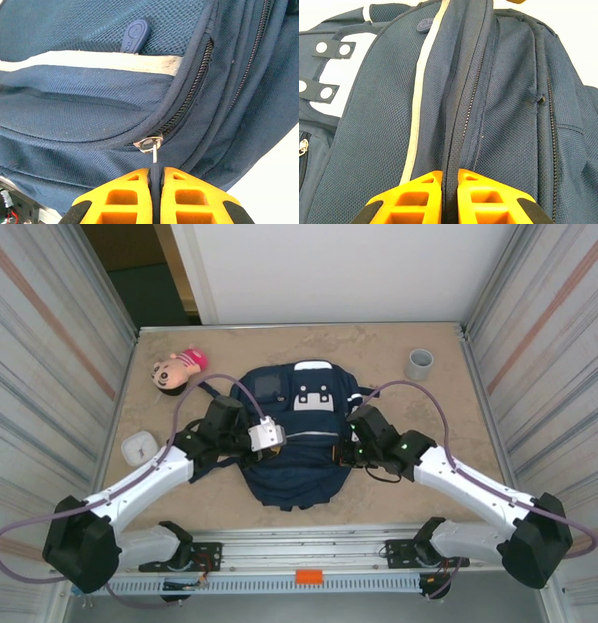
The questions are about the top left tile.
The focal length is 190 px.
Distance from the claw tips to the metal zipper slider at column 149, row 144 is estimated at 17 mm.
